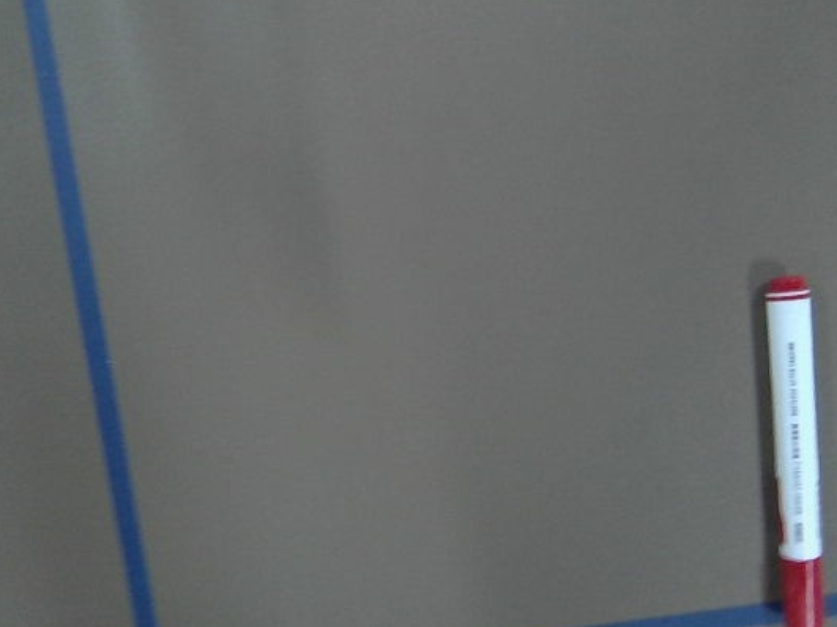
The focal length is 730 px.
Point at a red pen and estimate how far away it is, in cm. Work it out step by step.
Position in the image: (788, 303)
Edge pixels: (776, 455), (817, 453)
Size in the image = √((817 − 776)² + (455 − 453)²) = 41 px
True size ≈ 1.6 cm
Depth = focal length × true size / size in the image = 730 × 1.6 / 41 = 28.5 cm
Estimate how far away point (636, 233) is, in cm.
30.0
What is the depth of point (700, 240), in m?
0.300
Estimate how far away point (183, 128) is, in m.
0.301
